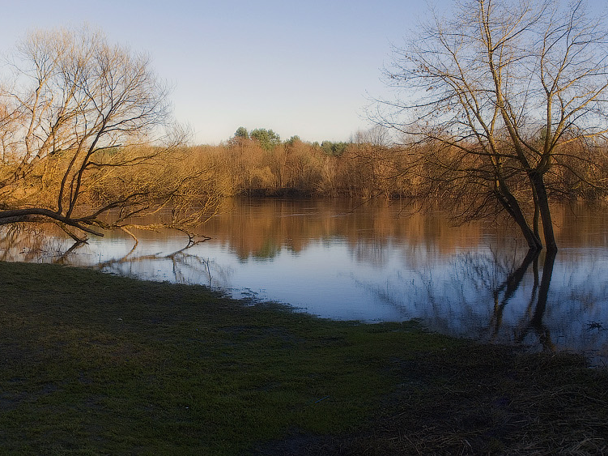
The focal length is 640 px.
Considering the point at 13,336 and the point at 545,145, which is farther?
the point at 545,145

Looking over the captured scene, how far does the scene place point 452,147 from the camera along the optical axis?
19.4 metres

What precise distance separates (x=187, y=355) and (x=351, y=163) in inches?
1591

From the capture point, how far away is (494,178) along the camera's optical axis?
18.6 metres

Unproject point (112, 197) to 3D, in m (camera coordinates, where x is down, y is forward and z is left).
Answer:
(-1.04, 21.11, 6.51)

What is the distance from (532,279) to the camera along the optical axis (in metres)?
14.3

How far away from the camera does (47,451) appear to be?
417cm

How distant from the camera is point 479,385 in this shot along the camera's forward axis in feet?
19.9

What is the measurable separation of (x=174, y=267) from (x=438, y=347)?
9.14m

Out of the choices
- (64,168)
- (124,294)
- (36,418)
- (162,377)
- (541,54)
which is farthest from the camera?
(64,168)

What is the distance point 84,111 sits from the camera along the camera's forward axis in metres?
19.9

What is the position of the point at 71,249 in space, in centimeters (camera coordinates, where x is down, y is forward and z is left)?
(68, 1980, 745)

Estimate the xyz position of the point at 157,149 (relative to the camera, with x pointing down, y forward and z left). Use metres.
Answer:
(-2.62, 20.92, 4.89)

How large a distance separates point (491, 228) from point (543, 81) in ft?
32.2

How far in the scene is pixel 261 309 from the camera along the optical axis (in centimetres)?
977

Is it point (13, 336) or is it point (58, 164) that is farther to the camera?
point (58, 164)

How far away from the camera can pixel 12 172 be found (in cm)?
2003

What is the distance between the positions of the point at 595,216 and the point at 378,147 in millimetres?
19151

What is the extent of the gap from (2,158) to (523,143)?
16.1 metres

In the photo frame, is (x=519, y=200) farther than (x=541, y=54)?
Yes

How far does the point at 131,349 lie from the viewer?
6915 mm

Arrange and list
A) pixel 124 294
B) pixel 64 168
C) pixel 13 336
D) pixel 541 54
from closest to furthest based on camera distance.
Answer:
pixel 13 336 < pixel 124 294 < pixel 541 54 < pixel 64 168

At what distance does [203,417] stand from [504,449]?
7.18 ft
